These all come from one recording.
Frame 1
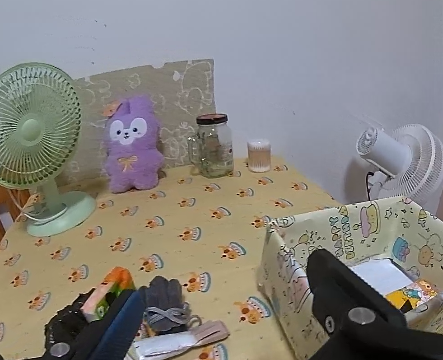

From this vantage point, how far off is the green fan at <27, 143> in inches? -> 14.6 inches.
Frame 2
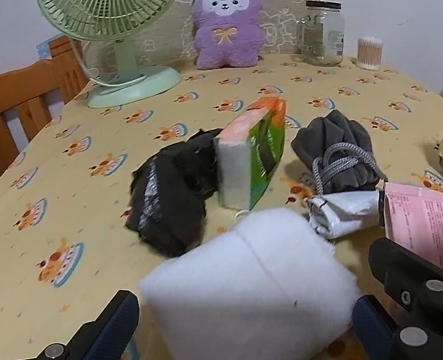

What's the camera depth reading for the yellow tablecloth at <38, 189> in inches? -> 9.4 inches.
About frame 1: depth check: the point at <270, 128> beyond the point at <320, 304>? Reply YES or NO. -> YES.
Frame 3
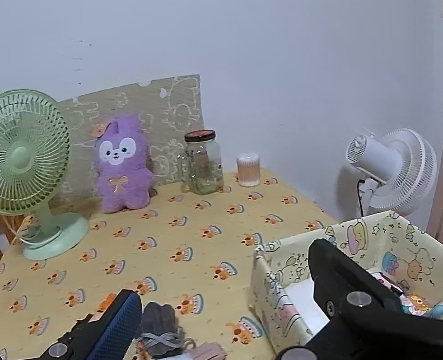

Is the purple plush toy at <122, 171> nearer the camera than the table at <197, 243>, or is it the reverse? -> The table.
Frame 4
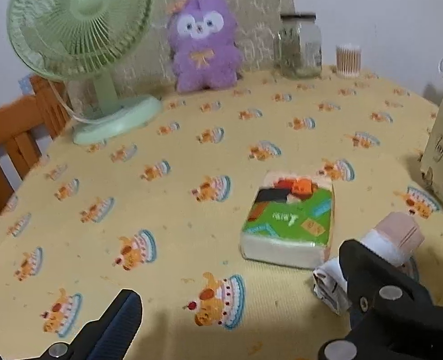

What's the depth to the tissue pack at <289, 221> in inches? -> 6.5 inches.
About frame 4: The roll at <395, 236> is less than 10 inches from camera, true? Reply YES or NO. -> YES.
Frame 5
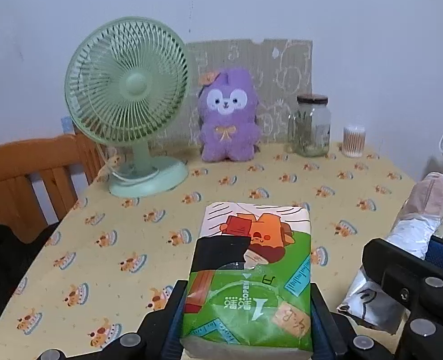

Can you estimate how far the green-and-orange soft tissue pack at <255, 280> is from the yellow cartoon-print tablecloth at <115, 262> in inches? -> 11.8 inches.
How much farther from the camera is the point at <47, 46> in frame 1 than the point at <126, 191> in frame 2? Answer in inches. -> 13.0 inches.
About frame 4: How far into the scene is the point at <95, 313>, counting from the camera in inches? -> 6.2 inches.
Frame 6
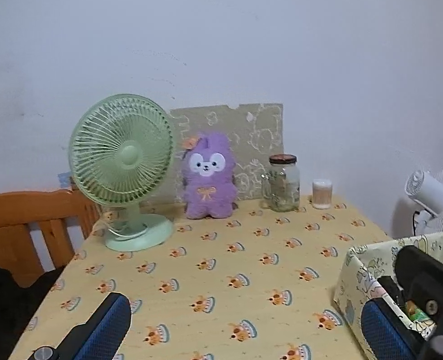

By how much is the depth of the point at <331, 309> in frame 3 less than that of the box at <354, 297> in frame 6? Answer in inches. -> 8.0 inches.
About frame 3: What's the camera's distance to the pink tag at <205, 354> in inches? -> 9.3 inches.
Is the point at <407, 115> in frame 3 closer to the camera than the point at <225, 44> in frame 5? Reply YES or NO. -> NO.
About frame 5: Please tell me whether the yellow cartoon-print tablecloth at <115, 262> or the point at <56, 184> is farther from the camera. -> The point at <56, 184>.
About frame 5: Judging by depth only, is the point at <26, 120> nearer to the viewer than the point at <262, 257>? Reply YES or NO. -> NO.
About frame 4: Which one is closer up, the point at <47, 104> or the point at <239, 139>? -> The point at <239, 139>.
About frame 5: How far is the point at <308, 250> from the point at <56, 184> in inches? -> 32.2 inches.
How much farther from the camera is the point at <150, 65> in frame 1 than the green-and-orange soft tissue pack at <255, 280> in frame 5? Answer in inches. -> 21.2 inches.
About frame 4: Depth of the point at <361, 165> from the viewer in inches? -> 9.7 inches.
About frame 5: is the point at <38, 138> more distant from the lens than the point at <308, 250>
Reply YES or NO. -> YES.
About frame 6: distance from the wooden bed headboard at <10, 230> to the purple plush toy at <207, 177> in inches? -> 28.2 inches.
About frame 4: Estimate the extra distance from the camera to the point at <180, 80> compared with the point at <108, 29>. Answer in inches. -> 8.0 inches.
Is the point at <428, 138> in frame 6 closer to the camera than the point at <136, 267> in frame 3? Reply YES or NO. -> NO.
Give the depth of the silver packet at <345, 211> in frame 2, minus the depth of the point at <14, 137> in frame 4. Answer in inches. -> -17.8 inches.
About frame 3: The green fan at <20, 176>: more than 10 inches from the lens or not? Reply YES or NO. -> YES.
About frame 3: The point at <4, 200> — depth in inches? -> 14.5 inches.
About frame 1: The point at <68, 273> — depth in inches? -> 14.2 inches.
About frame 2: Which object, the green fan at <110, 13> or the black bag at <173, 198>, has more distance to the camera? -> The green fan.
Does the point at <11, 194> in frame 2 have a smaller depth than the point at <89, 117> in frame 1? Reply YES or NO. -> YES.
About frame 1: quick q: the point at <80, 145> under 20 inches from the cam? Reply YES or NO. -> NO.
